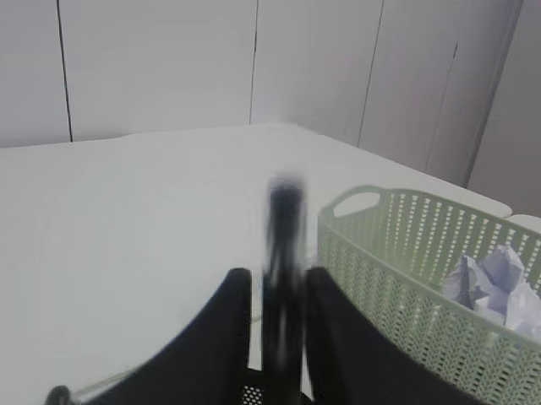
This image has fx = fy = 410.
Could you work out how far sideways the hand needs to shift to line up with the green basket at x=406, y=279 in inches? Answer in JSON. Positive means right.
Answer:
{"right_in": 3.4}
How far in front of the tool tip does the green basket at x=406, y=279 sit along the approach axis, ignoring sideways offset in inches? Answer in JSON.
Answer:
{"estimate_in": 5.3}
